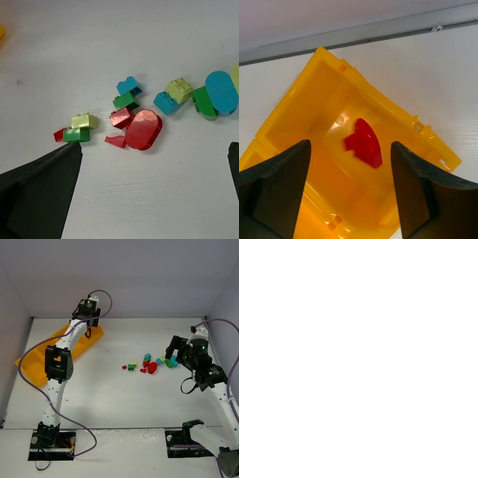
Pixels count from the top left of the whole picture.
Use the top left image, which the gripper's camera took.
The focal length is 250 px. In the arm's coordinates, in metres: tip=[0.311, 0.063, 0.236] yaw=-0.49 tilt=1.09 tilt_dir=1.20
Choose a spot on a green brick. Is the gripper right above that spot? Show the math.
Green brick: at (76, 133)
Spot straight below the gripper: (192, 160)
Gap right in the image ≈ -0.177 m
Gap up in the image ≈ 0.043 m
Image right, in the arm's axes = (cos(yaw), sin(yaw)) = (cos(-0.49), sin(-0.49)) = (0.882, -0.471)
Image up, in the arm's axes = (-sin(yaw), cos(yaw)) = (0.471, 0.882)
Move = gap right * image right + gap up * image up = -0.177 * (0.882, -0.471) + 0.043 * (0.471, 0.882) = (-0.136, 0.121) m
Target = tip + move = (0.311, 0.063) + (-0.136, 0.121) = (0.175, 0.184) m
Distance to move = sqrt((-0.136)^2 + 0.121^2) = 0.182 m
Lined up (within 0.02 m)? 0.182 >= 0.02, so no
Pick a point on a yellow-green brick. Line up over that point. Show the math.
Yellow-green brick: at (179, 90)
Spot straight below the gripper: (192, 160)
Gap right in the image ≈ -0.012 m
Gap up in the image ≈ 0.101 m
Image right, in the arm's axes = (cos(yaw), sin(yaw)) = (cos(-0.49), sin(-0.49)) = (0.882, -0.471)
Image up, in the arm's axes = (-sin(yaw), cos(yaw)) = (0.471, 0.882)
Move = gap right * image right + gap up * image up = -0.012 * (0.882, -0.471) + 0.101 * (0.471, 0.882) = (0.037, 0.095) m
Target = tip + move = (0.311, 0.063) + (0.037, 0.095) = (0.348, 0.158) m
Distance to move = sqrt(0.037^2 + 0.095^2) = 0.102 m
Lined up already (within 0.02 m)? 0.102 >= 0.02, so no
